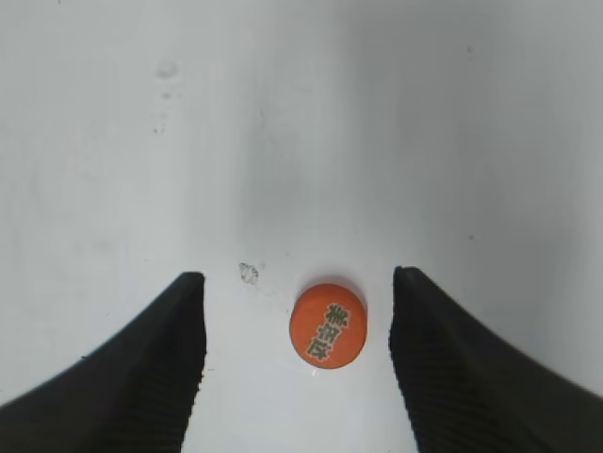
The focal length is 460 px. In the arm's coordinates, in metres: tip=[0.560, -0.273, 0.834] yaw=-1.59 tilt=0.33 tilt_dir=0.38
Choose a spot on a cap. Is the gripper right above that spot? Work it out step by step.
Cap: pixel (329, 326)
Spot straight below the gripper: (315, 259)
Offset right in the image ≈ 0.006 m
Offset up in the image ≈ -0.021 m
Image right, in the arm's axes = (cos(yaw), sin(yaw)) = (cos(-1.59), sin(-1.59)) = (-0.019, -1.000)
Image up, in the arm's axes = (-sin(yaw), cos(yaw)) = (1.000, -0.019)
Move = offset right · image right + offset up · image up = 0.006 · (-0.019, -1.000) + (-0.021) · (1.000, -0.019) = (-0.021, -0.006) m
New position = tip + move = (0.560, -0.273) + (-0.021, -0.006) = (0.539, -0.279) m
Length of the move = √((-0.021)² + (-0.006)²) = 0.022 m
Lined up (within 0.02 m)? 0.022 ≥ 0.02, so no
